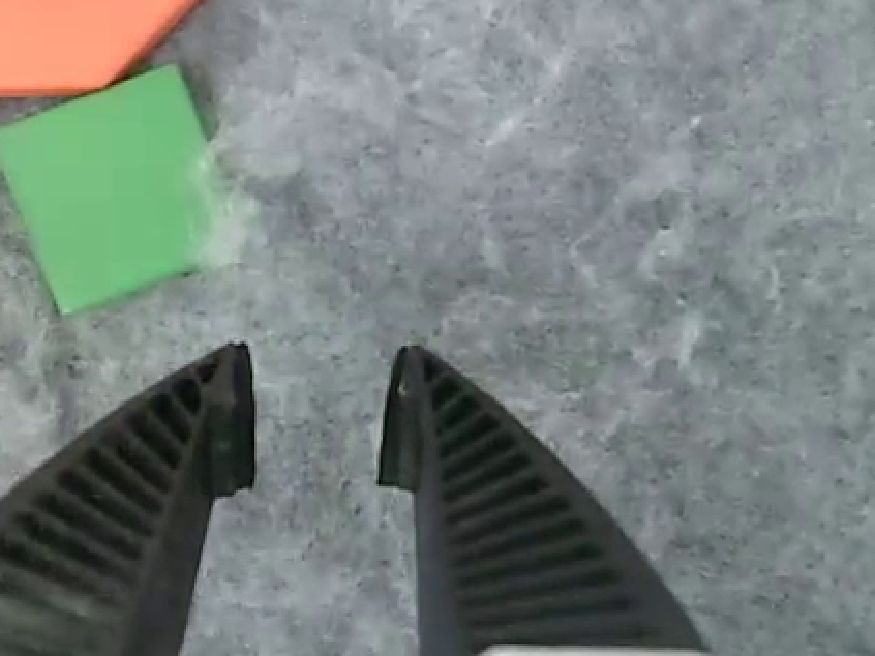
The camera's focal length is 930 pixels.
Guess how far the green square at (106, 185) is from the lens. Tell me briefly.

The camera sees the green square at (106, 185) at a depth of 16.4 centimetres.

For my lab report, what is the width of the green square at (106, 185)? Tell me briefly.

A gripper closing on the green square at (106, 185) needs an opening of about 3.2 centimetres.

